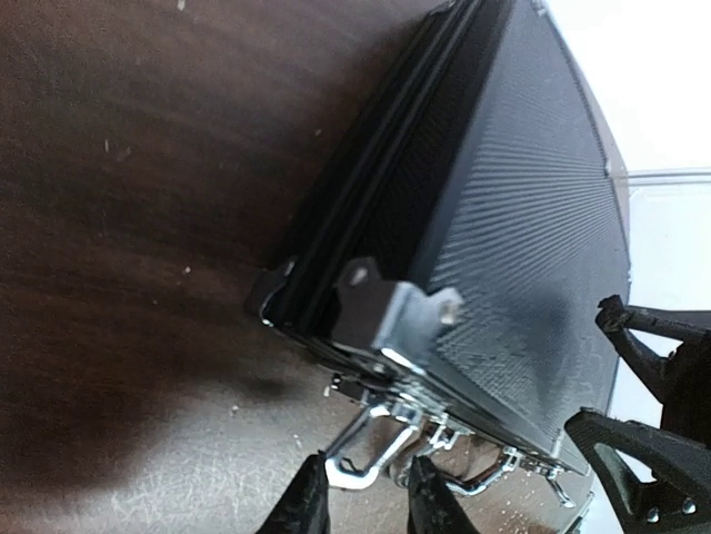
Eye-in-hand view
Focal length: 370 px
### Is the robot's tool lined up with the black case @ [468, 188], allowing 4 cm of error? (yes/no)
no

